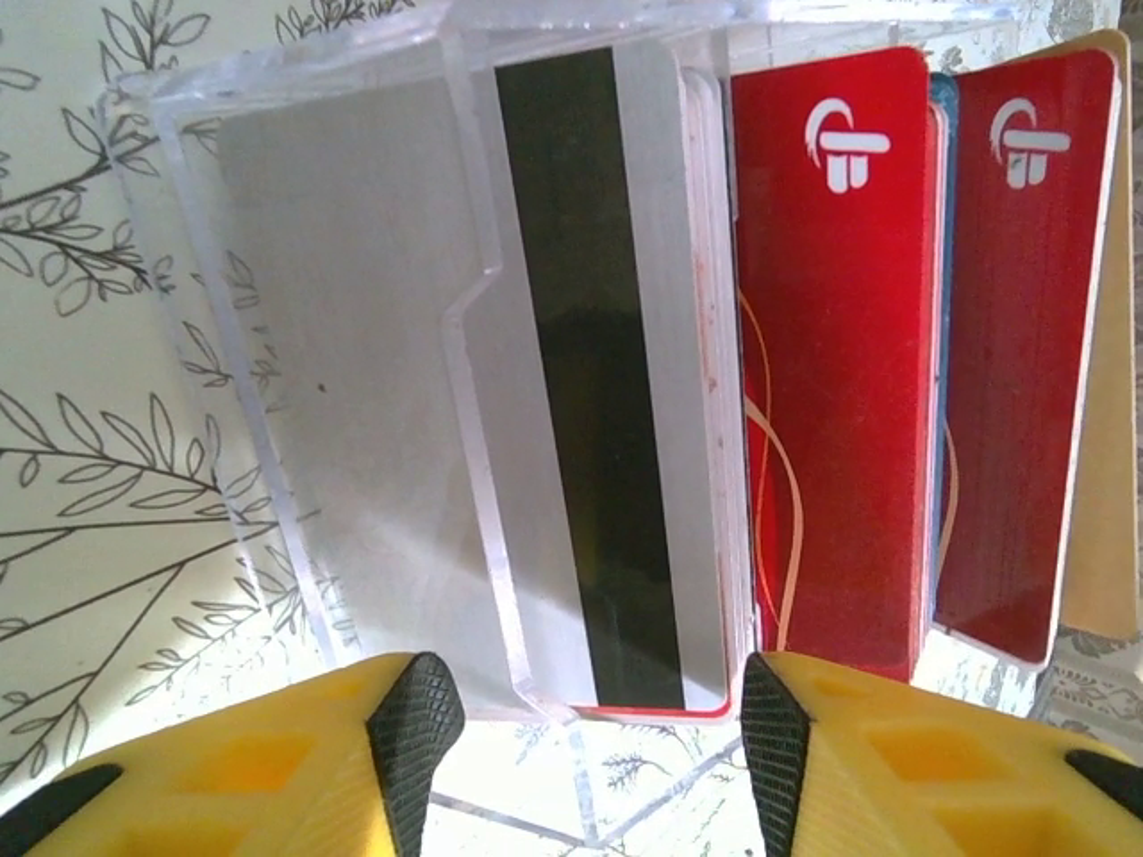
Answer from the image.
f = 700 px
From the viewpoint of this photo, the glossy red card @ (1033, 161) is 8.7 centimetres away.
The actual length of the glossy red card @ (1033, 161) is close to 8.7 centimetres.
